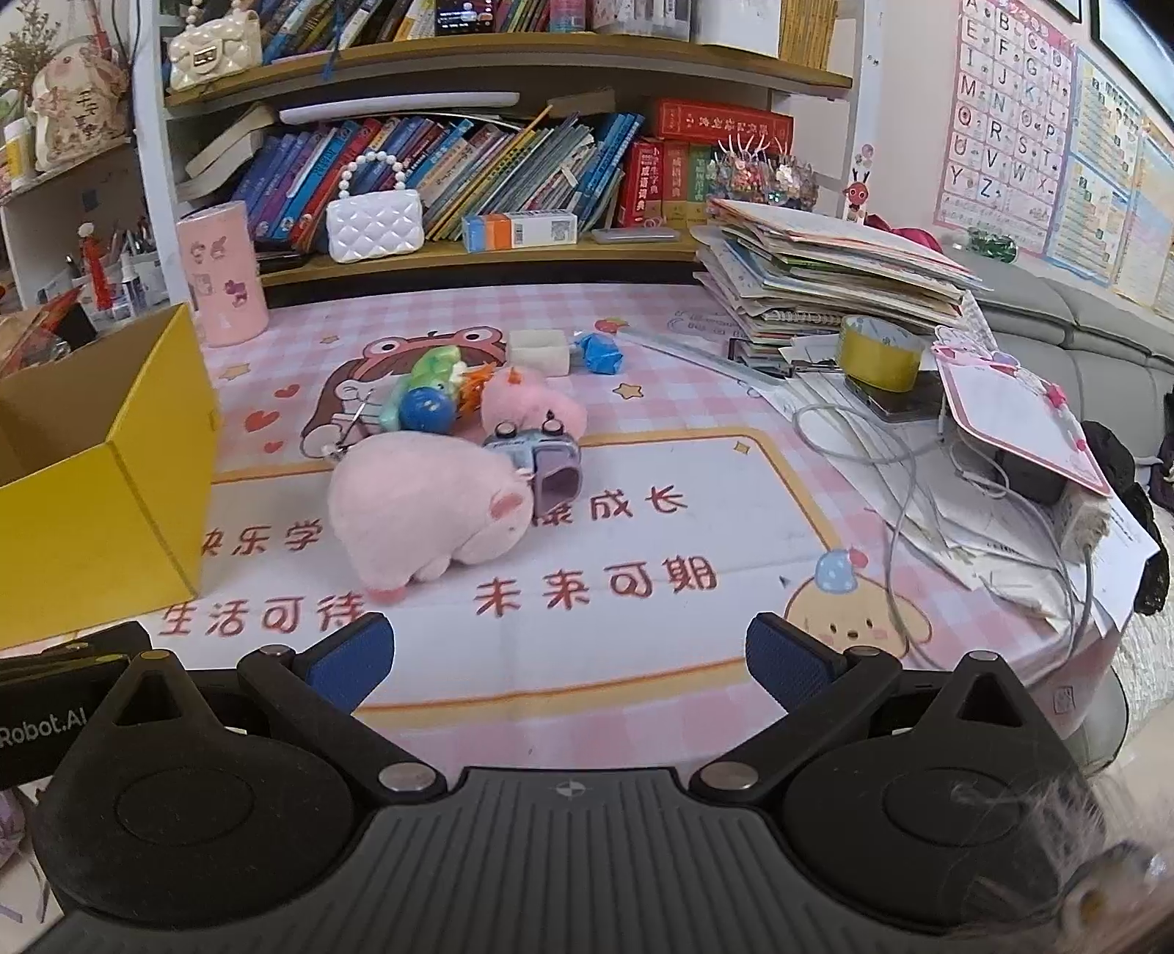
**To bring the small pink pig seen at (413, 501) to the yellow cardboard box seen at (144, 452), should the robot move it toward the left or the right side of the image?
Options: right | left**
left

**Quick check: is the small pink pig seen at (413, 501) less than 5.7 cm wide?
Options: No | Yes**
No

